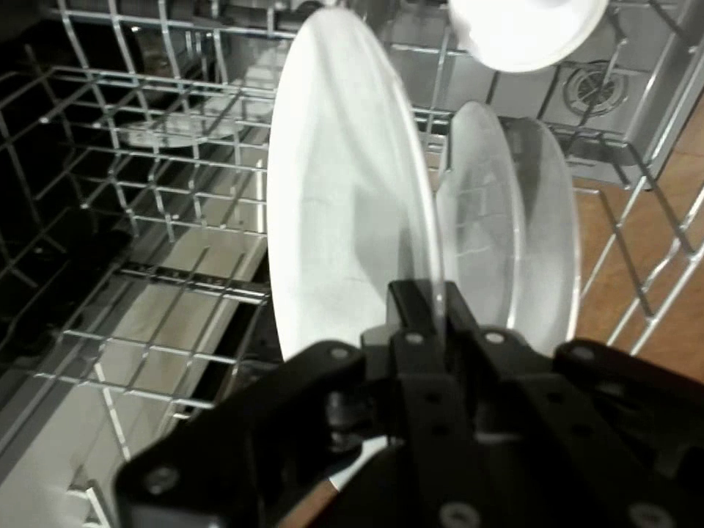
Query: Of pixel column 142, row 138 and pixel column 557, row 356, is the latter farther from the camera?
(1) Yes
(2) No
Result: 2
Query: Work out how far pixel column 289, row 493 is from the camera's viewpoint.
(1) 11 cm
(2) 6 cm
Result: 1
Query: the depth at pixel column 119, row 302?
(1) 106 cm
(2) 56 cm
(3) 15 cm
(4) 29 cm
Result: 2
